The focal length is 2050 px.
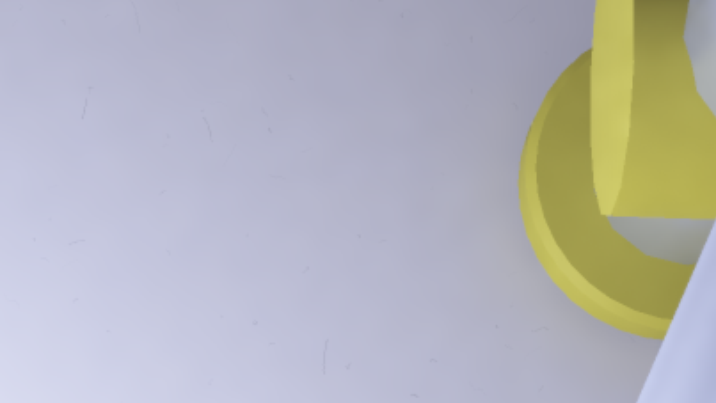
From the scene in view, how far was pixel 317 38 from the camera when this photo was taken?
0.884 m

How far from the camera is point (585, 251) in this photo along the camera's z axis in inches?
32.81

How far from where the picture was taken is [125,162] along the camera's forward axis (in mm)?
871

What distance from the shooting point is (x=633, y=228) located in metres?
0.813

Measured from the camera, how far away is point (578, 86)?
84.7 cm

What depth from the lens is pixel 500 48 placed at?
0.885 meters

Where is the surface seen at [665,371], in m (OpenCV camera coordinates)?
(0.056, 0.031, 0.374)

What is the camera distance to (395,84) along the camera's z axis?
0.881 metres

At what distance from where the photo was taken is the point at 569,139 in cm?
84.2

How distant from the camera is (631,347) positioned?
0.862 meters
